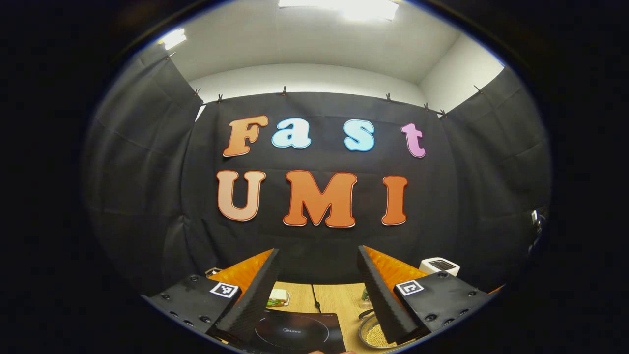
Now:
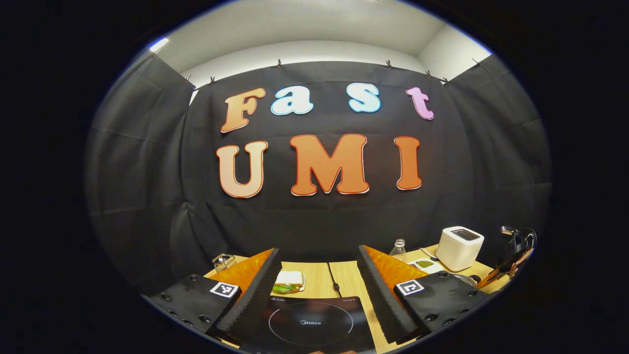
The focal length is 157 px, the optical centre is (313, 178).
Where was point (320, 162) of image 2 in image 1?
[312, 197]
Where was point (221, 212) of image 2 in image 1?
[215, 230]
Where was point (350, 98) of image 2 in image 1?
[346, 136]
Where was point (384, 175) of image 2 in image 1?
[370, 211]
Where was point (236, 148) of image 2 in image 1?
[235, 174]
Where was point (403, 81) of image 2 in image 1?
[399, 117]
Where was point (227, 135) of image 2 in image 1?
[229, 160]
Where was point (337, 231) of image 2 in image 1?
[322, 259]
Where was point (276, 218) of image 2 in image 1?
[267, 242]
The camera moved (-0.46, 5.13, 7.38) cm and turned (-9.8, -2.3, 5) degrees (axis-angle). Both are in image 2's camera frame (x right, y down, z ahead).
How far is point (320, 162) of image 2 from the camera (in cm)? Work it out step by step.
Same point in image 1: (312, 197)
Lens distortion: small
Corrected for the turn = (312, 197) rotated by (9.8, 2.3, -5) degrees = (319, 170)
Disparity in y = 170 - 162 = 8 px, too small to triangulate
Depth ~ 71.3 cm
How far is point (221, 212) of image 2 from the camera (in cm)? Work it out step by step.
Same point in image 1: (215, 230)
Lens distortion: too large to triangulate
Depth ~ 75.6 cm
